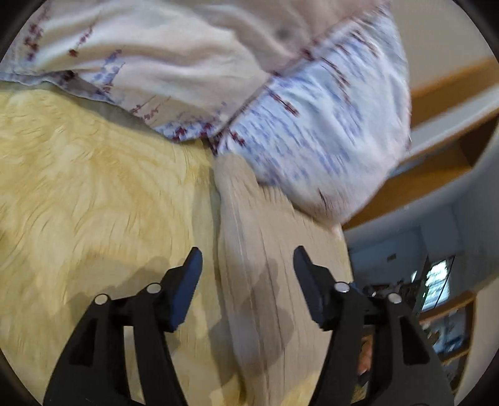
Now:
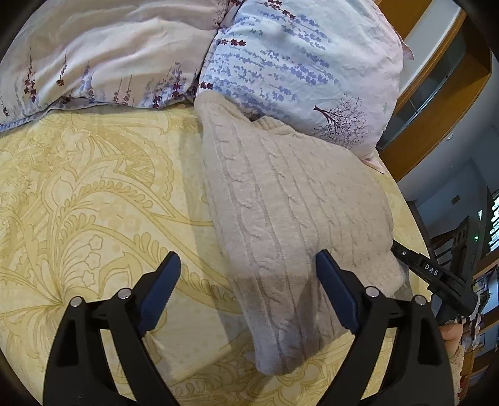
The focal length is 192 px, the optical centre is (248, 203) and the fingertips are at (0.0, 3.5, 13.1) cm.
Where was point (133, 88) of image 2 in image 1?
[162, 110]
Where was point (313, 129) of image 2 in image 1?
[307, 207]
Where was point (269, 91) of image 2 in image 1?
[292, 171]
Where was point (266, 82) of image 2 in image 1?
[295, 163]
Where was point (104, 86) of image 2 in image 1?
[128, 91]
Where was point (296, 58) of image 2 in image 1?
[329, 147]
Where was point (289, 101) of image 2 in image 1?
[303, 184]
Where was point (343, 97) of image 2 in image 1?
[343, 188]
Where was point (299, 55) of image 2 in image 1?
[333, 145]
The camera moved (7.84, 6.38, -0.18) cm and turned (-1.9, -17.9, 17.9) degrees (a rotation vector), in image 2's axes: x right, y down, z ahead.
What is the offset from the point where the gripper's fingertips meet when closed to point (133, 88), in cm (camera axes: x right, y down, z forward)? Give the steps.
In image 1: (162, 110)
Lens distortion: too large to triangulate
Estimated depth ≈ 15.7 cm
Right of the camera ≈ -12.9 cm
Down from the camera ≈ -12.9 cm
From the fingertips = (right, down, depth) − fingertips = (-12.9, -12.9, 15.7) − (0.0, 3.5, 13.1) = (-12.9, -16.4, 2.6) cm
Is that point where the fingertips would close? no
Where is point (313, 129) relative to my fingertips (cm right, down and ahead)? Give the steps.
In image 1: (307, 207)
Lens distortion: too large to triangulate
Estimated depth ≈ 26.1 cm
Right of the camera ≈ 9.7 cm
Down from the camera ≈ -11.2 cm
From the fingertips = (right, down, depth) − fingertips = (9.7, -11.2, 26.1) − (0.0, 3.5, 13.1) = (9.7, -14.7, 13.0) cm
Is that point where the fingertips would close? no
